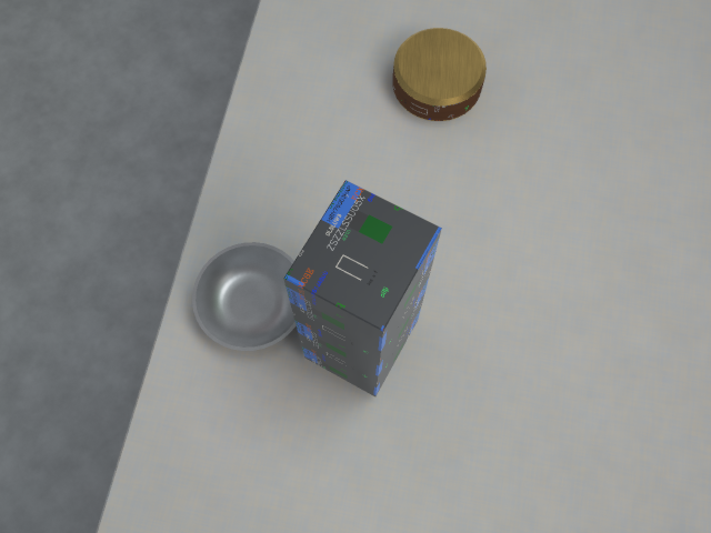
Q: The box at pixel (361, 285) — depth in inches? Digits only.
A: 17.6
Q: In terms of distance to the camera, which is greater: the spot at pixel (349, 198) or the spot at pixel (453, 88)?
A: spot at pixel (453, 88)
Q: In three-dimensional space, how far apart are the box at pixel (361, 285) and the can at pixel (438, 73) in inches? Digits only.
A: 12.4
